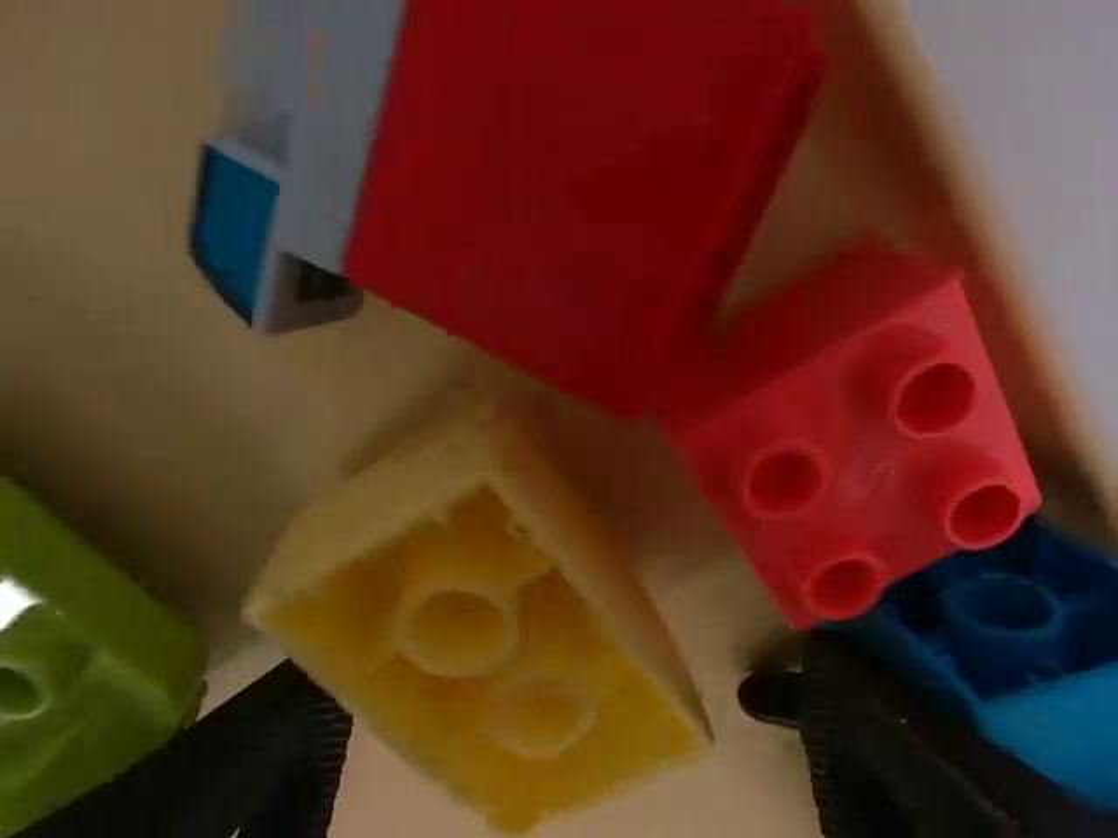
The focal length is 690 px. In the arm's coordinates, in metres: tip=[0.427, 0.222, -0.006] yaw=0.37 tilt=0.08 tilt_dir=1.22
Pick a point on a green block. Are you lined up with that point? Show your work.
Green block: pixel (70, 662)
Going straight down, the gripper lands at: (577, 672)
Error right in the image ≈ -0.061 m
Error up in the image ≈ 0.011 m
Image right, in the arm's axes = (cos(yaw), sin(yaw)) = (cos(0.37), sin(0.37)) = (0.932, 0.362)
Image up, in the arm's axes = (-sin(yaw), cos(yaw)) = (-0.362, 0.932)
Move = error right * image right + error up * image up = -0.061 * (0.932, 0.362) + 0.011 * (-0.362, 0.932) = (-0.061, -0.012) m
Goal = tip + move = (0.427, 0.222) + (-0.061, -0.012) = (0.366, 0.210) m
Distance to move = sqrt((-0.061)^2 + (-0.012)^2) = 0.062 m
Lined up (within 0.02 m)? 0.062 >= 0.02, so no
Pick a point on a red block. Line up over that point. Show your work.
Red block: pixel (856, 437)
Going straight down, the gripper lands at: (577, 672)
Error right in the image ≈ 0.029 m
Error up in the image ≈ 0.039 m
Image right, in the arm's axes = (cos(yaw), sin(yaw)) = (cos(0.37), sin(0.37)) = (0.932, 0.362)
Image up, in the arm's axes = (-sin(yaw), cos(yaw)) = (-0.362, 0.932)
Move = error right * image right + error up * image up = 0.029 * (0.932, 0.362) + 0.039 * (-0.362, 0.932) = (0.013, 0.047) m
Goal = tip + move = (0.427, 0.222) + (0.013, 0.047) = (0.440, 0.269) m
Distance to move = sqrt(0.013^2 + 0.047^2) = 0.049 m
Lined up before the move (within 0.02 m)? 0.049 >= 0.02, so no
